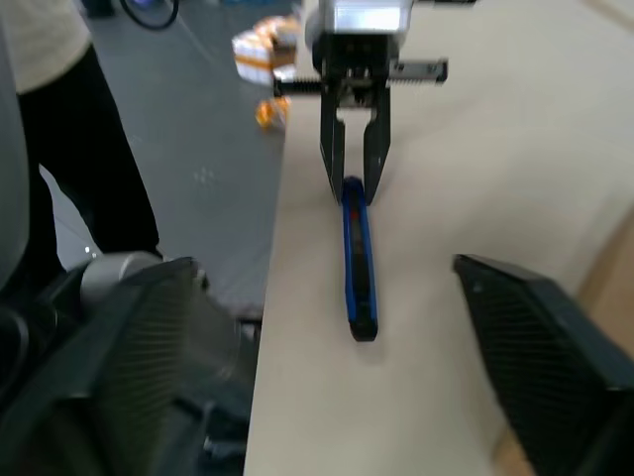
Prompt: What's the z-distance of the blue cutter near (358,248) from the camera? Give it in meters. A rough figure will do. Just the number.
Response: 0.21

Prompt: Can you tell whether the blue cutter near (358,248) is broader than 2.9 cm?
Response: nope

